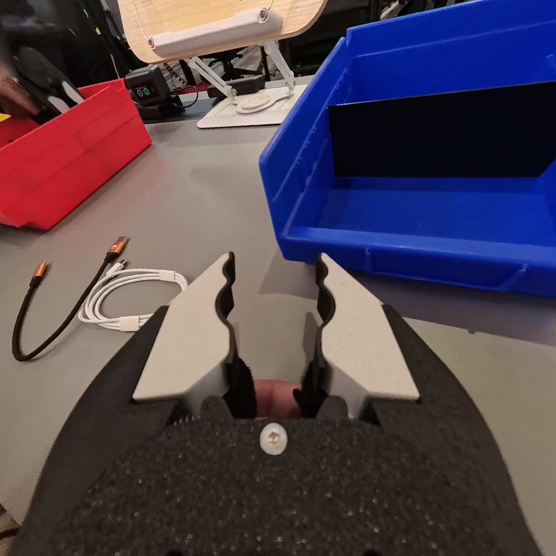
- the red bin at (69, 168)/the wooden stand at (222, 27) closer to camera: the wooden stand
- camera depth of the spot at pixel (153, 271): 24.7 cm
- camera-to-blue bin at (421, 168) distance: 23.6 cm
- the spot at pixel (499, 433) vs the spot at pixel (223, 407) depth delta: 6.4 cm
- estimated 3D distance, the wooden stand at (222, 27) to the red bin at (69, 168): 30.6 cm
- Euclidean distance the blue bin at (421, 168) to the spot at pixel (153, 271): 29.7 cm
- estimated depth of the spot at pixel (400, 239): 14.5 cm
